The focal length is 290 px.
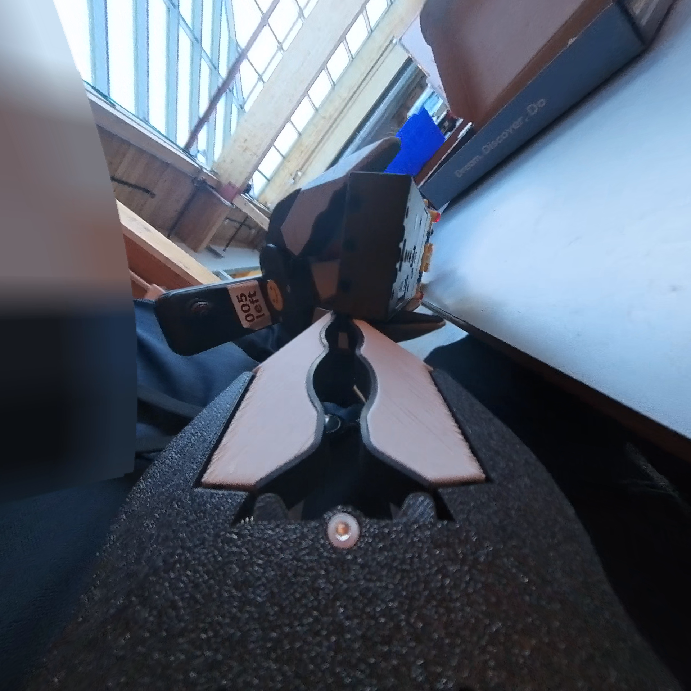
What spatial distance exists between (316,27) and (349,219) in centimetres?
640.1

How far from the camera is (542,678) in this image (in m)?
0.037

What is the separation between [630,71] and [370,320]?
0.399 meters

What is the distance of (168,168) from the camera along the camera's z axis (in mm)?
4136

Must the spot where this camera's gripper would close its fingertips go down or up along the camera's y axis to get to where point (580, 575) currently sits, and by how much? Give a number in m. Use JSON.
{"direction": "down", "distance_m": 0.053}

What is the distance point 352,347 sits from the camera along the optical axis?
0.127 m

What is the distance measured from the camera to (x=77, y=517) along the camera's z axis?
0.148 meters

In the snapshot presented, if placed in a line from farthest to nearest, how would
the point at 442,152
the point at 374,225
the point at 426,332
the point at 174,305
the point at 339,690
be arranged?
1. the point at 442,152
2. the point at 174,305
3. the point at 426,332
4. the point at 374,225
5. the point at 339,690

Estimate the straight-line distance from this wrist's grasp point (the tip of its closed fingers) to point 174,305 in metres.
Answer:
0.119

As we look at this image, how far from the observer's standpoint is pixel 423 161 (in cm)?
76.0

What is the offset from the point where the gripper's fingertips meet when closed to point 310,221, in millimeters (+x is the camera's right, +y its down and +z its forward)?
(-19, -54, 6)

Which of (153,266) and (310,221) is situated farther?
(153,266)

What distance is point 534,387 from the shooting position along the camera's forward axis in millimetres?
157

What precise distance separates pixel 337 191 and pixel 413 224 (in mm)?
38

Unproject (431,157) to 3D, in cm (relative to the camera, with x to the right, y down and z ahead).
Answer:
(22.5, -49.2, 75.9)

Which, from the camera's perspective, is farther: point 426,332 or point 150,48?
point 150,48

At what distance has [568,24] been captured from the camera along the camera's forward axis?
441mm

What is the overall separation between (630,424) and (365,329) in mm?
101

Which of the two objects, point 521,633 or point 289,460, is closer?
point 521,633

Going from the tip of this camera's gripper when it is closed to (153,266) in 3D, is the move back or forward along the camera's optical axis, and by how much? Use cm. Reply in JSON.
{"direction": "forward", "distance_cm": 71.4}

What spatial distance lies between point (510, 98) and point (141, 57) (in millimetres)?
5964

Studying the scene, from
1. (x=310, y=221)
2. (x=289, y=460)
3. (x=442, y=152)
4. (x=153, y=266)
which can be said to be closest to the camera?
(x=289, y=460)

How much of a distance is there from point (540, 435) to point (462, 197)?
49.4 centimetres

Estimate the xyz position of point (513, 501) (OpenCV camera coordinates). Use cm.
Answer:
(3.5, 3.2, 6.0)

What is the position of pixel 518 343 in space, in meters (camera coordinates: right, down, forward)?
(0.096, -0.001, 0.162)

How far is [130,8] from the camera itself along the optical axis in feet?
12.354

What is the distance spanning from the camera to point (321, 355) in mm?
104
